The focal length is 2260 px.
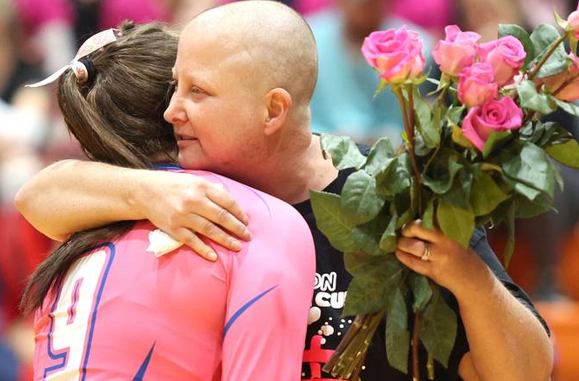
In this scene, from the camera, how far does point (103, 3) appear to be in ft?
39.9

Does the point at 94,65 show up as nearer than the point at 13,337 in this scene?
Yes

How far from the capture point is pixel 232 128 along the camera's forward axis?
12.9 ft

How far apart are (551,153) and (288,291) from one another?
1.57 feet

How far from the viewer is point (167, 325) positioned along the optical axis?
363 cm

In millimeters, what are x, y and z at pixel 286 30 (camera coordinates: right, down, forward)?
(-5, -279, 3953)

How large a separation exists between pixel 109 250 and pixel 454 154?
660mm

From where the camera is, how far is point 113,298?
12.1 ft

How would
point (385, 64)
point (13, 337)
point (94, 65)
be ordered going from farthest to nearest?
point (13, 337), point (94, 65), point (385, 64)

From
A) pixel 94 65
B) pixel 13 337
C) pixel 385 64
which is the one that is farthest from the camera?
pixel 13 337

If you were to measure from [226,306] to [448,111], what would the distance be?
49 centimetres

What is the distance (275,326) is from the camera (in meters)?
3.61

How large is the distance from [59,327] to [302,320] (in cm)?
43

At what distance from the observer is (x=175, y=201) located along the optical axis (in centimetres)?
374

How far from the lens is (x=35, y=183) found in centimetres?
425

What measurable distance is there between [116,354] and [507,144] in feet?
2.34

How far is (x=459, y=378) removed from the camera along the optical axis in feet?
13.6

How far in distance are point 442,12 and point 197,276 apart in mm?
7361

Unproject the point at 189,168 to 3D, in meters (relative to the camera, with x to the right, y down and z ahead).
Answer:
(-0.18, -0.04, 4.03)

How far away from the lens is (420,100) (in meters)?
3.53

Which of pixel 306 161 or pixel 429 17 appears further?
pixel 429 17

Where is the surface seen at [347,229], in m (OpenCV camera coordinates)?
(0.10, 0.06, 3.73)

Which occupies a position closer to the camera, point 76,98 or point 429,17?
point 76,98
